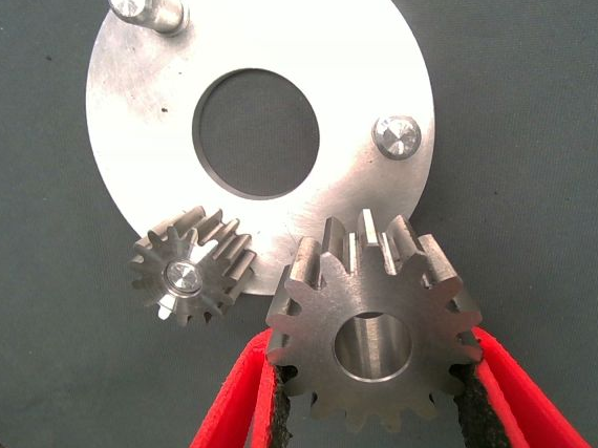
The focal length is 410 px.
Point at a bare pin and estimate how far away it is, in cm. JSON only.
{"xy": [398, 137], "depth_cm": 14.6}
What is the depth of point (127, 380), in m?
0.21
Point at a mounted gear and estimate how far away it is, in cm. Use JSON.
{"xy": [187, 276], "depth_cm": 14.6}
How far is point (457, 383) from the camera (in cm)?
7.9
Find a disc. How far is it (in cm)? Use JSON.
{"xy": [350, 75], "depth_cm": 14.3}
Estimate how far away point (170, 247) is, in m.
0.14
